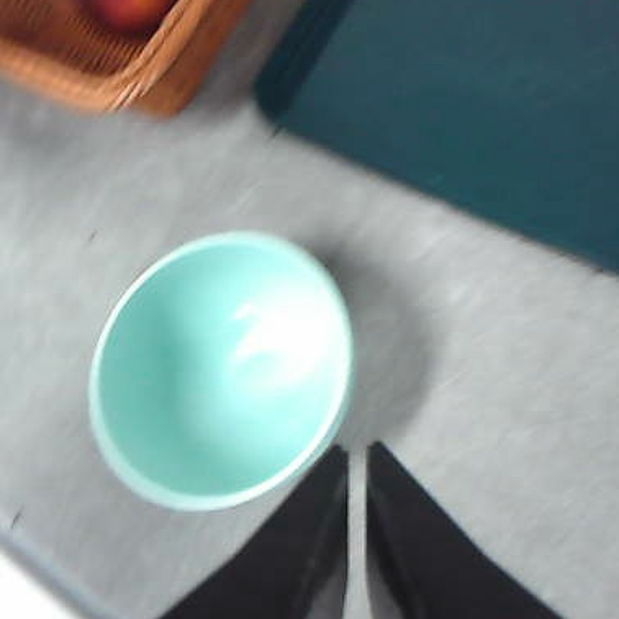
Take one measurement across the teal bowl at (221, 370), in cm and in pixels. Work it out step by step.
True size ≈ 12.1 cm
Edge pixels: (96, 433), (345, 308)
Apparent size = √((345 - 96)² + (433 - 308)²) = 279 px
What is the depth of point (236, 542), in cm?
34.7
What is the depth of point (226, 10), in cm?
42.6
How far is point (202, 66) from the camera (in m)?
0.433
